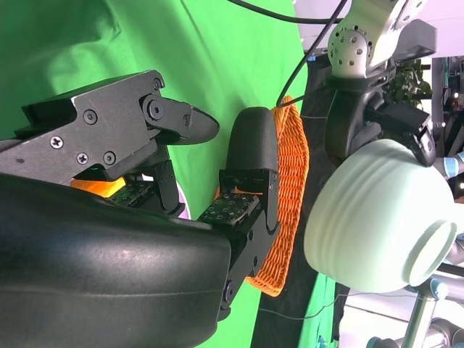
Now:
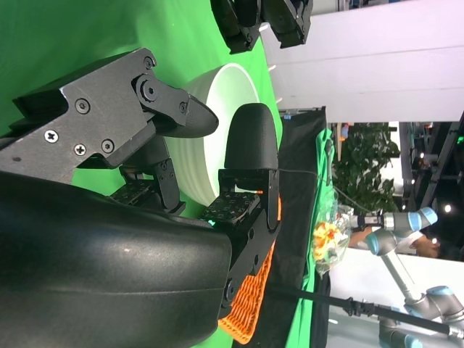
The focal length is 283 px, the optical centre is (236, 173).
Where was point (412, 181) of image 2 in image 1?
[443, 124]
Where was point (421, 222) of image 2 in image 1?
[458, 168]
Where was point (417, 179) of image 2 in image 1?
[448, 121]
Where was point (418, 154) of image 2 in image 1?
[452, 94]
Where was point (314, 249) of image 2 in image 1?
hidden
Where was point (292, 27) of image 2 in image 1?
out of view
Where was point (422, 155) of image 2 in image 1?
[456, 95]
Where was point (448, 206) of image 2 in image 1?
out of view
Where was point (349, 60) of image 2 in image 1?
out of view
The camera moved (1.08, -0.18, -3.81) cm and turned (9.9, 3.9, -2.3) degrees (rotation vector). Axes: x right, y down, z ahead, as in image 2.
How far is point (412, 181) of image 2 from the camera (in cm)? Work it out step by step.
Match in image 1: (443, 124)
Lens distortion: small
Without the rotation = (443, 124) rotated by (-9.9, -3.9, 2.3) degrees = (413, 182)
Parallax in x = 413 - 412 = 1 px, too small to triangulate
Estimated depth: about 600.2 cm
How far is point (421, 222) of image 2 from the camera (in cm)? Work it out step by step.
Match in image 1: (458, 168)
Lens distortion: small
Without the rotation = (458, 168) rotated by (-9.9, -3.9, 2.3) degrees = (430, 225)
Parallax in x = 430 - 421 = 9 px, too small to triangulate
Estimated depth: about 114.4 cm
